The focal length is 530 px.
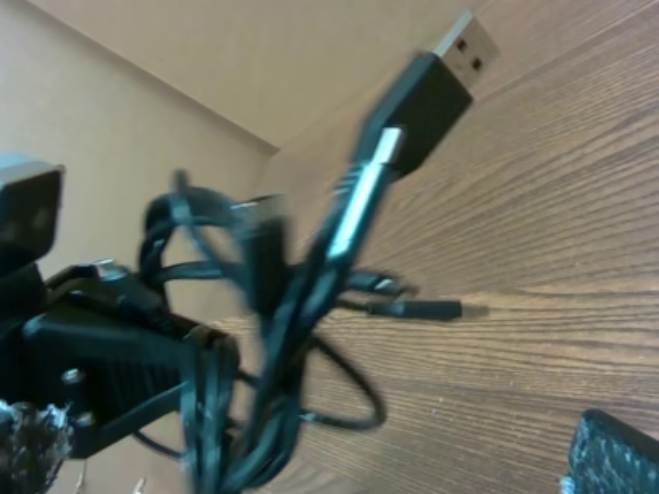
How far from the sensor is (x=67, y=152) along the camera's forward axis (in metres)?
0.956

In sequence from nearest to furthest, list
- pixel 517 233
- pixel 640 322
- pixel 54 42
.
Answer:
pixel 640 322 < pixel 517 233 < pixel 54 42

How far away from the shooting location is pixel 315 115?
934mm

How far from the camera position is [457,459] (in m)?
0.354

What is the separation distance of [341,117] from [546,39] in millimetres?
415

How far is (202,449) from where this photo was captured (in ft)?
0.539

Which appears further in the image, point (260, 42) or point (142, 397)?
point (260, 42)

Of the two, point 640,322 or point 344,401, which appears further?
point 344,401

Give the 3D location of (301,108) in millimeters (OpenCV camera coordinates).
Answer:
(-51, -245, 928)

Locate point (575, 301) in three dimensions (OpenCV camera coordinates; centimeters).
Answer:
(15.4, 3.4, 33.0)

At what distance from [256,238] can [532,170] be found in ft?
1.176

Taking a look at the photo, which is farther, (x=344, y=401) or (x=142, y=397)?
(x=344, y=401)

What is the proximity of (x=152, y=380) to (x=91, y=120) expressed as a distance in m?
0.909

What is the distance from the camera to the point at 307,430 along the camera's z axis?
20.86 inches

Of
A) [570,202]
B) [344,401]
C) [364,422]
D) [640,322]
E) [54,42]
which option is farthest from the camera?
[54,42]

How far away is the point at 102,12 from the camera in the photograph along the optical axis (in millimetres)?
857

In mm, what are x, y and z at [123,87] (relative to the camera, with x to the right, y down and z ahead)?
(-408, -315, 1024)

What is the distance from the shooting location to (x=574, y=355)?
1.034ft

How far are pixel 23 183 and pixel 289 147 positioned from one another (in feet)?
2.808

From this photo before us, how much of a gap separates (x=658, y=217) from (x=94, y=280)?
0.308m

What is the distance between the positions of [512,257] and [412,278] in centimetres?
11.7

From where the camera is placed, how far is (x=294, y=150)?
38.93 inches

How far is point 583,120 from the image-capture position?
1.283ft
